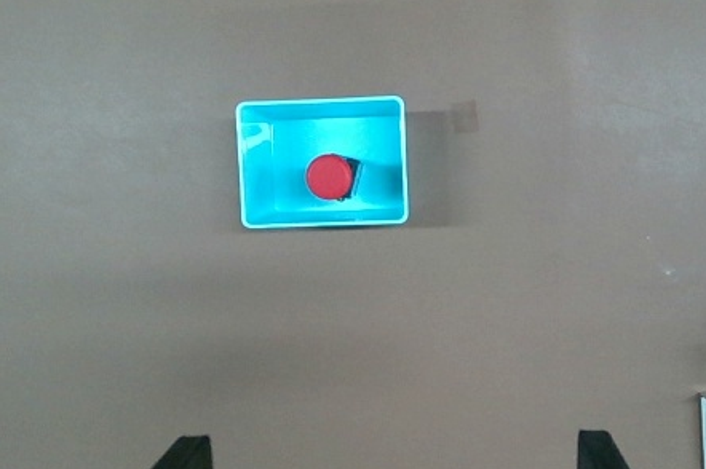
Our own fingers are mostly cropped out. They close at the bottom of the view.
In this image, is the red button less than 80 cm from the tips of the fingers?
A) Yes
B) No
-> A
